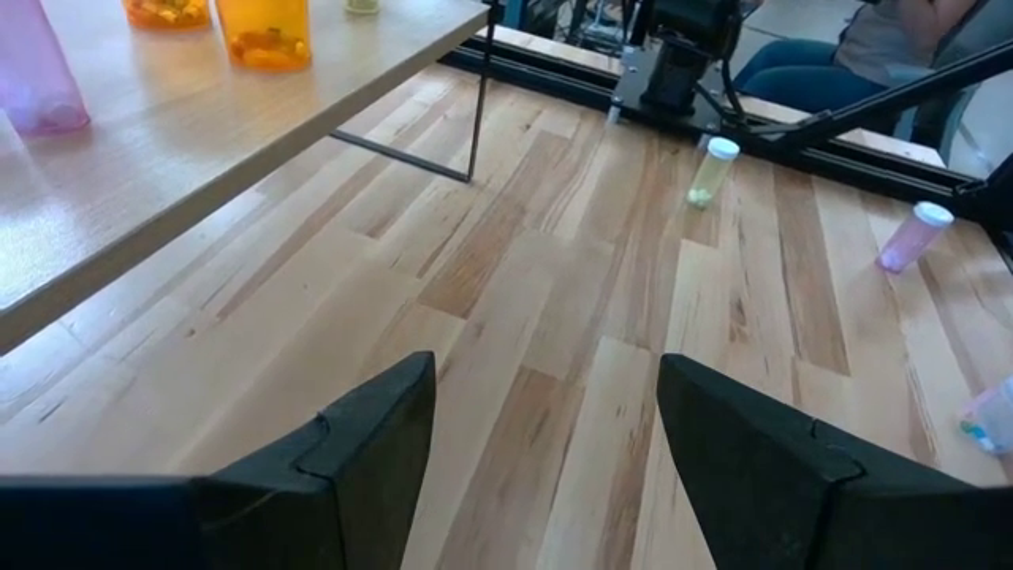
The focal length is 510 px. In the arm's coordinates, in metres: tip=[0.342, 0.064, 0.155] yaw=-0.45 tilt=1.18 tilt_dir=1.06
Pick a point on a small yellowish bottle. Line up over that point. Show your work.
Small yellowish bottle: pixel (722, 149)
Spot straight below the gripper: below the picture
Gap right in the picture ≈ 0.195 m
Gap up in the picture ≈ 0.356 m
Picture right, in the arm's axes = (cos(yaw), sin(yaw)) = (cos(-0.45), sin(-0.45)) = (0.900, -0.435)
Picture up, in the arm's axes = (-sin(yaw), cos(yaw)) = (0.435, 0.900)
Move = gap right × picture right + gap up × picture up = 0.195 × (0.900, -0.435) + 0.356 × (0.435, 0.900) = (0.330, 0.236) m
New position = tip + move = (0.342, 0.064) + (0.330, 0.236) = (0.672, 0.300) m
Length of the move = √(0.330² + 0.236²) = 0.406 m
Lined up to begin with (within 0.02 m)? 0.406 ≥ 0.02, so no
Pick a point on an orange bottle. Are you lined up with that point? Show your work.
Orange bottle: pixel (265, 24)
Spot straight below the gripper: below the picture
Gap right in the picture ≈ -0.128 m
Gap up in the picture ≈ 0.190 m
Picture right, in the arm's axes = (cos(yaw), sin(yaw)) = (cos(-0.45), sin(-0.45)) = (0.900, -0.435)
Picture up, in the arm's axes = (-sin(yaw), cos(yaw)) = (0.435, 0.900)
Move = gap right × picture right + gap up × picture up = -0.128 × (0.900, -0.435) + 0.190 × (0.435, 0.900) = (-0.033, 0.227) m
New position = tip + move = (0.342, 0.064) + (-0.033, 0.227) = (0.309, 0.291) m
Length of the move = √((-0.033)² + 0.227²) = 0.229 m
Lined up (within 0.02 m)? 0.229 ≥ 0.02, so no
